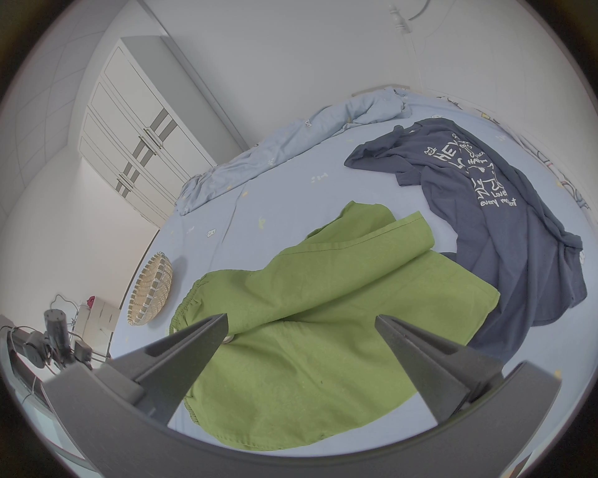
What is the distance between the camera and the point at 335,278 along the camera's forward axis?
0.20 metres

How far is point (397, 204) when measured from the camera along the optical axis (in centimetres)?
27.0

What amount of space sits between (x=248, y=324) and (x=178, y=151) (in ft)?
4.97

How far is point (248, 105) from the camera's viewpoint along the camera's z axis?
1.19m

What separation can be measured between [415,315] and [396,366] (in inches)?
2.45

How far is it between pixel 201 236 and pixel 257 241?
0.31 metres

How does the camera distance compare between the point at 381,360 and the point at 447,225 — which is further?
the point at 447,225

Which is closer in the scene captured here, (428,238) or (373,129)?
(428,238)

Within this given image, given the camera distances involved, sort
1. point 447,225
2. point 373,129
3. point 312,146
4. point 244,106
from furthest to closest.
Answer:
point 244,106 > point 312,146 > point 373,129 > point 447,225

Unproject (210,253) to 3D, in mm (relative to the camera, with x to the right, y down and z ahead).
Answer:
(-267, 43, 450)

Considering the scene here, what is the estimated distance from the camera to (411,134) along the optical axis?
1.185ft

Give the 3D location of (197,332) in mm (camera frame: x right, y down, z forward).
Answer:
(-48, 44, 62)

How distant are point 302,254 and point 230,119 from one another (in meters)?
1.73

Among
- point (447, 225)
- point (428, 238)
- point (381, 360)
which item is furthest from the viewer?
point (447, 225)

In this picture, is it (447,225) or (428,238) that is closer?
(428,238)

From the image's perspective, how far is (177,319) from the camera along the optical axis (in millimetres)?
281

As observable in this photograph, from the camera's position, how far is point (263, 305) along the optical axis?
210 millimetres

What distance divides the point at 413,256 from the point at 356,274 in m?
0.08

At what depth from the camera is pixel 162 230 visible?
3.238 feet

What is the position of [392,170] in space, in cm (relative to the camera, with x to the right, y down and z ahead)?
(21.1, -15.3, 31.5)

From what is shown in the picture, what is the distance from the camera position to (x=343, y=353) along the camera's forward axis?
0.537 feet

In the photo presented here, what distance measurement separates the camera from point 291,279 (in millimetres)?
221

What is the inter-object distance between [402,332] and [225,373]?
252mm
